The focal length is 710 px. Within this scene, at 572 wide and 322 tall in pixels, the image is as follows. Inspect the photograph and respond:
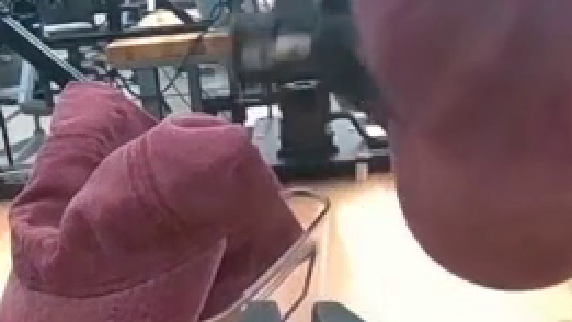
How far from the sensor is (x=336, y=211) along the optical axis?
0.696 m

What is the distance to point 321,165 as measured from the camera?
76.9cm

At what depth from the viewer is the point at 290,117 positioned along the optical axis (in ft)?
2.480

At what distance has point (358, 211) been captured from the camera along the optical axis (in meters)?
0.692

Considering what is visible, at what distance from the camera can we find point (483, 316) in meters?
0.481

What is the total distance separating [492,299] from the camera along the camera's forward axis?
0.503 metres
